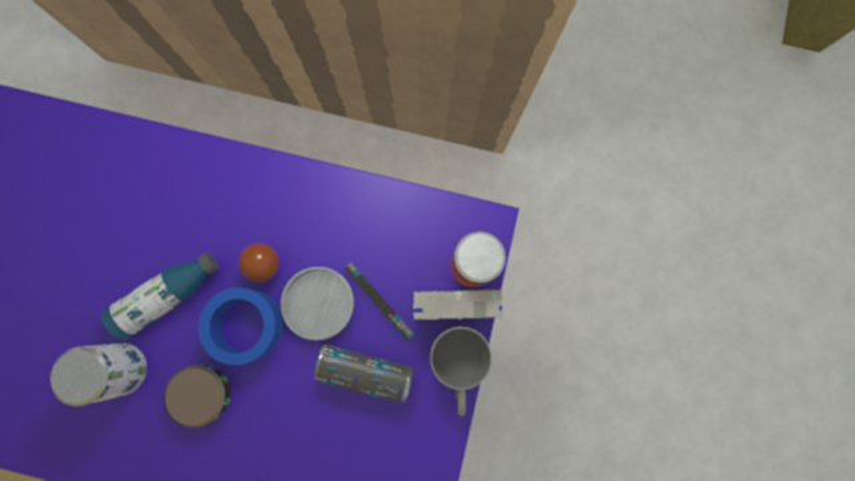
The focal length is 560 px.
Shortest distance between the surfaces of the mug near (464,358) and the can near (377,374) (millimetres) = 27
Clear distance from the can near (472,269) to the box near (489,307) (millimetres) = 8
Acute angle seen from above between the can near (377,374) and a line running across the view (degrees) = 14
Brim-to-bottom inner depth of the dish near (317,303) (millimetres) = 19
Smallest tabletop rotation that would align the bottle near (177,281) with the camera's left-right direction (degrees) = 34
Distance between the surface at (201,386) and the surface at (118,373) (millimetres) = 106
